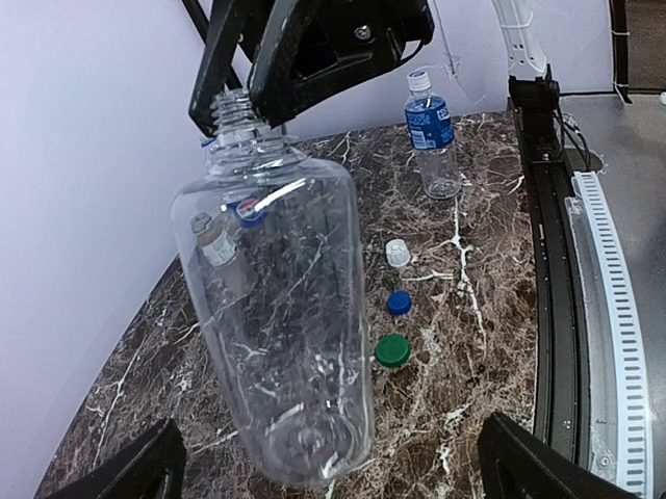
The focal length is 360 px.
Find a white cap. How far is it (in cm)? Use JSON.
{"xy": [399, 257], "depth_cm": 48.6}
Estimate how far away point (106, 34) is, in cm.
59.5
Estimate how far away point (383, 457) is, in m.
0.315
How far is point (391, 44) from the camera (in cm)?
13.9
